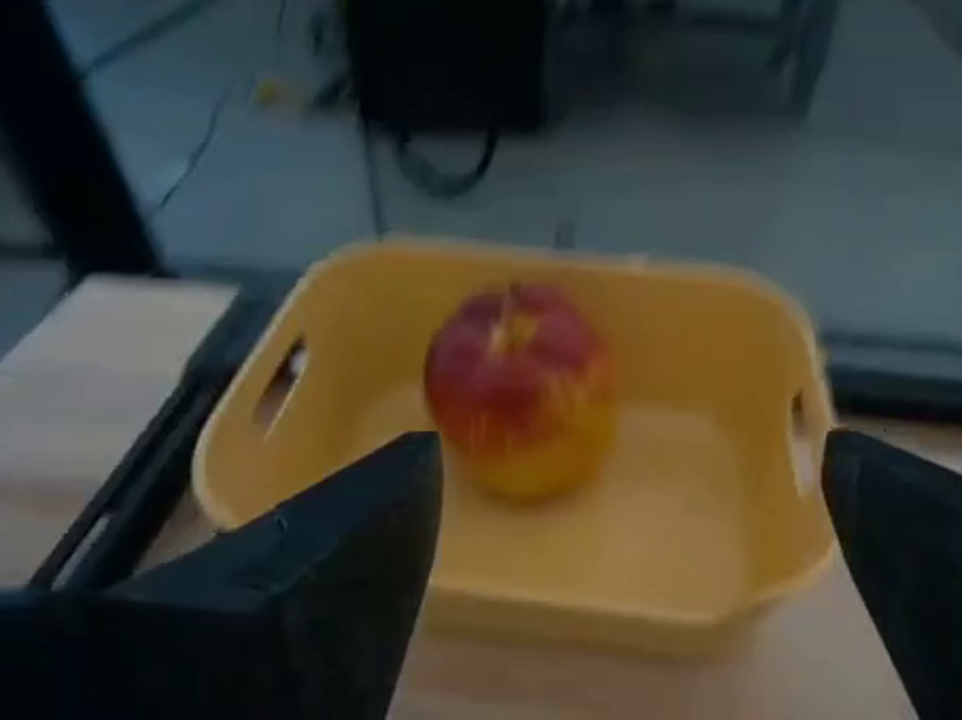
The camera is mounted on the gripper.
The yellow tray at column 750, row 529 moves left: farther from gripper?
nope
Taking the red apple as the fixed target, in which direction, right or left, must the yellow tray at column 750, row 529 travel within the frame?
left
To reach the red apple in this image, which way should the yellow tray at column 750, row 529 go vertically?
up
